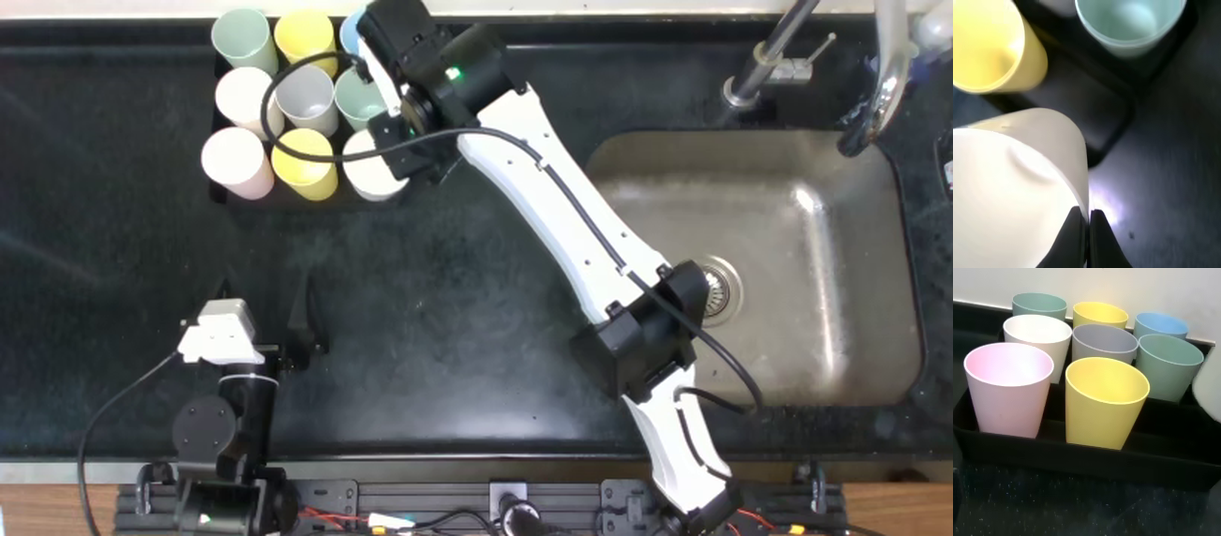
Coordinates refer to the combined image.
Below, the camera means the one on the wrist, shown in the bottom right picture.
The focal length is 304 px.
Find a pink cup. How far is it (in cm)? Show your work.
Position in the image: (1010, 387)
Edges: (968, 383), (1048, 393)
Span in the image = sqrt((1048 - 968)^2 + (393 - 383)^2) = 81 px
Actual span: about 7.0 cm
Distance from the camera = focal length * actual span / span in the image = 304 * 7.0 / 81 = 26.3 cm
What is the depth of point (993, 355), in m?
0.30
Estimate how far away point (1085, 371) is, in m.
0.31
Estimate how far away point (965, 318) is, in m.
0.50
